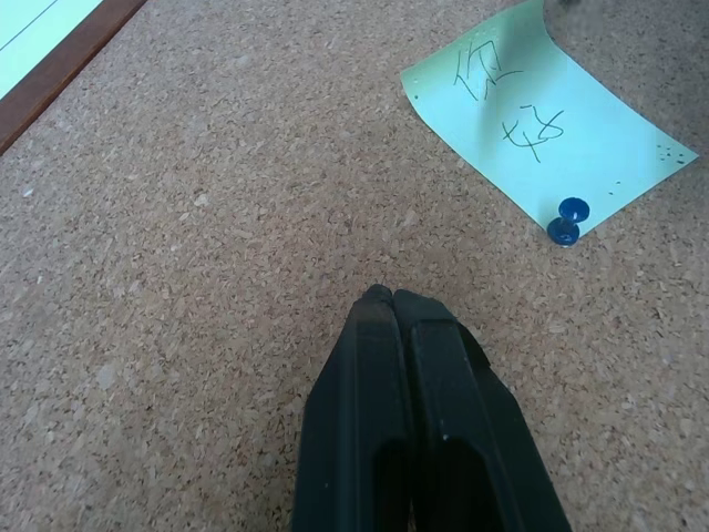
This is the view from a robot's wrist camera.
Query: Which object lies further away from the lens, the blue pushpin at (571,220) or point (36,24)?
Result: Point (36,24)
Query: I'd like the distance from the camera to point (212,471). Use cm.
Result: 9cm
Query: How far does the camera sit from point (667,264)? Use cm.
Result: 11cm
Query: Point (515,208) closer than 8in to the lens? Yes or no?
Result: Yes
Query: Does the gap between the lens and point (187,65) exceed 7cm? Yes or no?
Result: Yes
